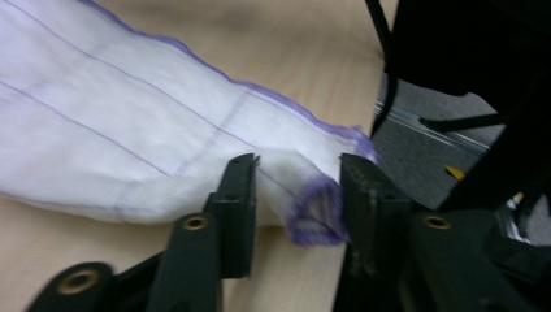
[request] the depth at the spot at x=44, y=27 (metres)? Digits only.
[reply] 0.184
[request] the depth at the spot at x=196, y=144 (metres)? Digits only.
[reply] 0.157
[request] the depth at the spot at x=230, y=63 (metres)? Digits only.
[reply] 0.211
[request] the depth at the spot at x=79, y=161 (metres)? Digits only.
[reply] 0.136
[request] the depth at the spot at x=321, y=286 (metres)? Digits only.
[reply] 0.133
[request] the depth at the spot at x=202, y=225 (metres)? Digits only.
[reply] 0.068
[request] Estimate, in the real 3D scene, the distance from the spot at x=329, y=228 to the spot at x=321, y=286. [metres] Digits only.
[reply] 0.042
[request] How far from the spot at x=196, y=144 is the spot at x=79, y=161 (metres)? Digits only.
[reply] 0.057
